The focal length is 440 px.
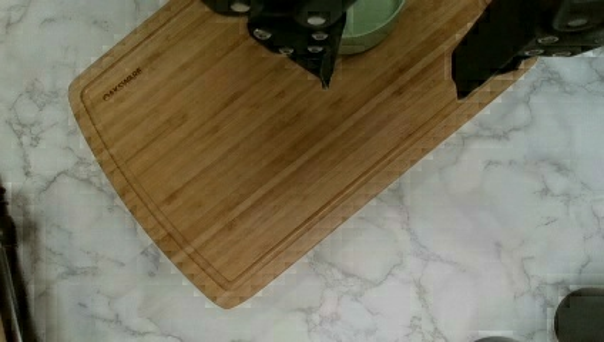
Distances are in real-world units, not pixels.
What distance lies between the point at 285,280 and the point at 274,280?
11 mm

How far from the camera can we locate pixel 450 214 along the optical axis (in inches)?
17.06

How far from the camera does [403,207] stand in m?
0.437

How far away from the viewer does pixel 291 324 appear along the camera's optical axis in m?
0.430

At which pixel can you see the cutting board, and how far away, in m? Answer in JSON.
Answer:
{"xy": [264, 156], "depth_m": 0.437}

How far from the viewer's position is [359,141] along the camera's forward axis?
0.433 m

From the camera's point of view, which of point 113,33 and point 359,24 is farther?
point 113,33

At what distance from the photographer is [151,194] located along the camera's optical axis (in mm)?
442

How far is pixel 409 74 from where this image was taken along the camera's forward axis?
0.436m

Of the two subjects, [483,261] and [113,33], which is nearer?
[483,261]

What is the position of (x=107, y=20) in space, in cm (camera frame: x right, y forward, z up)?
(-22.2, 48.6, 16.1)

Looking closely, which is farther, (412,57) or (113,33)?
(113,33)

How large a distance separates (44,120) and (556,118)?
1.751 ft

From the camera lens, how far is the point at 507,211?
0.431 meters

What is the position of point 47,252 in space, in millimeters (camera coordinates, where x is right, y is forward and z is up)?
(-273, 461, -90)

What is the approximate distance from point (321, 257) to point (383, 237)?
2.57 inches

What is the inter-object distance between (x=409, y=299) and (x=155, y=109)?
1.044 feet

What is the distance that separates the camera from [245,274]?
1.390 ft
